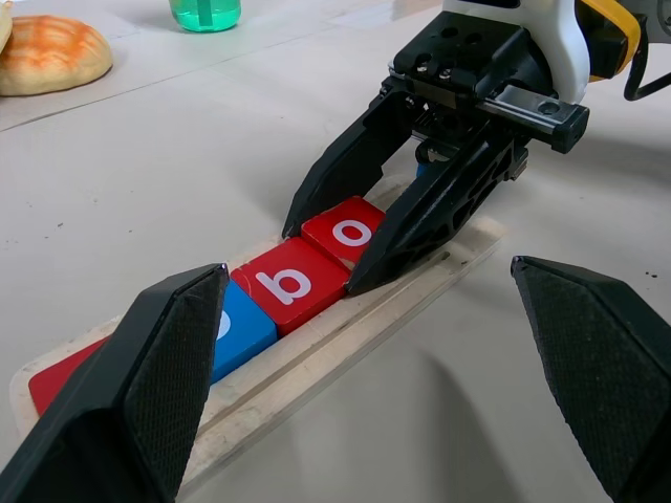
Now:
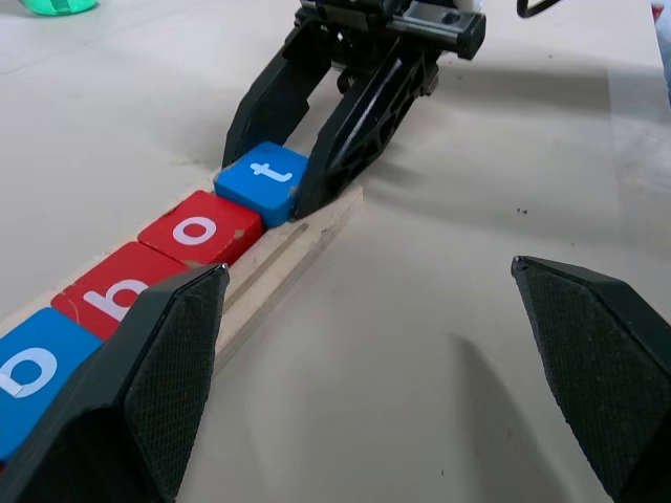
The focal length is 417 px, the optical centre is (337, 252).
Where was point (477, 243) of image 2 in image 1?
hidden
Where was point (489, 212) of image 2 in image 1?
hidden
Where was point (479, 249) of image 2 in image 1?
hidden
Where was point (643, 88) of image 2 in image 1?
out of view
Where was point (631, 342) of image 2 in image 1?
on the gripper
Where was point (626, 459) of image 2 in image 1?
on the gripper
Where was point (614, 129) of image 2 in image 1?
out of view
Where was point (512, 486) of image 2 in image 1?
out of view
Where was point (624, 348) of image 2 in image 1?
on the gripper
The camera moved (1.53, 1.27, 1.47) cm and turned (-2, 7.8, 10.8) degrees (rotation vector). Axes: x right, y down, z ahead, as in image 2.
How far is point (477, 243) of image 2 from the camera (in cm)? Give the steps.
In image 1: hidden, so can't triangulate
Estimated depth ~ 16.2 cm
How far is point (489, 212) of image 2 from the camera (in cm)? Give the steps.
In image 1: hidden, so can't triangulate
Estimated depth ~ 17.6 cm
